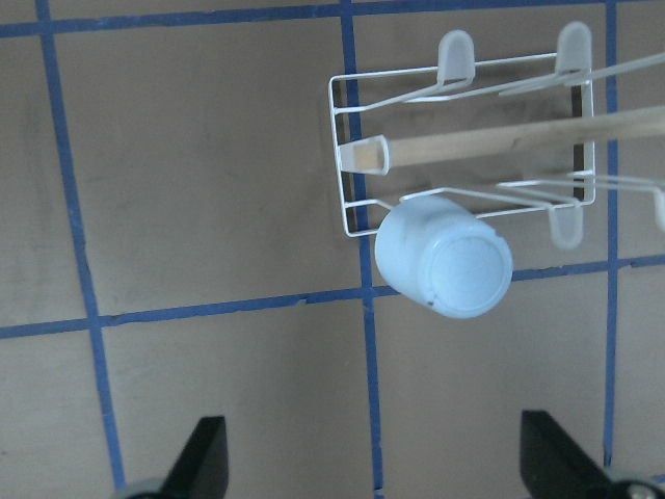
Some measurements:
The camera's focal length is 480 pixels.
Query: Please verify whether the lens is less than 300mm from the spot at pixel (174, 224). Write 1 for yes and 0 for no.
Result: 0
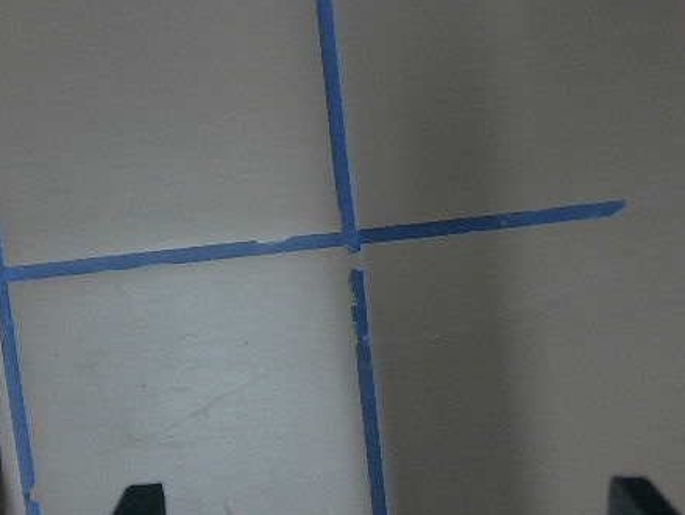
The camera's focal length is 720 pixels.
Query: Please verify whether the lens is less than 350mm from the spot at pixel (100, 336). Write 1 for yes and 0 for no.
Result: 0
